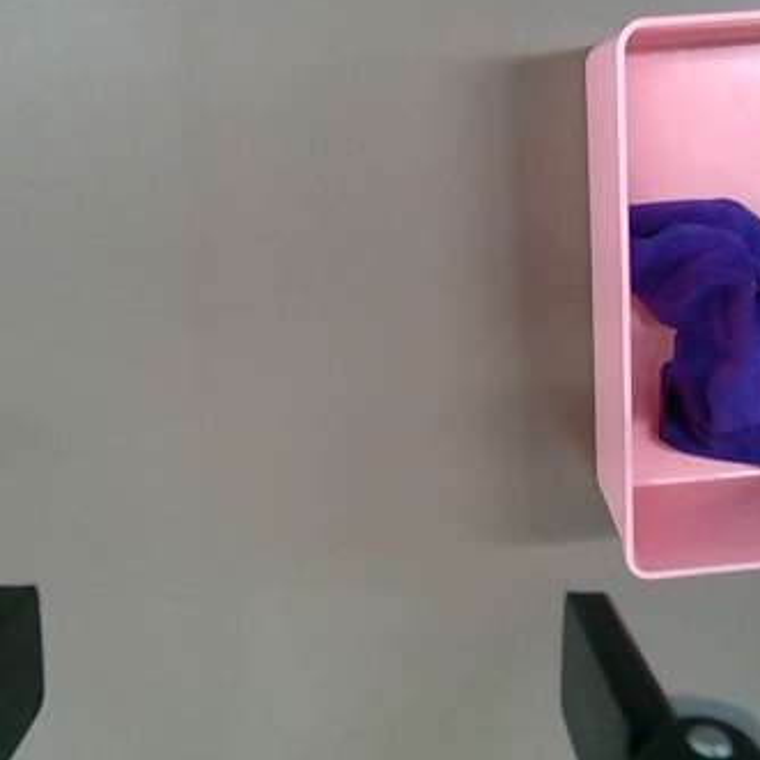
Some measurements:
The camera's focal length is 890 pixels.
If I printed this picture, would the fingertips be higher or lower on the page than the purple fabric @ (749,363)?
lower
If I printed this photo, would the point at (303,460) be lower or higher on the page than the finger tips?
higher
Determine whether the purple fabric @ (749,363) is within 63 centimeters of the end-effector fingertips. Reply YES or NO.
YES
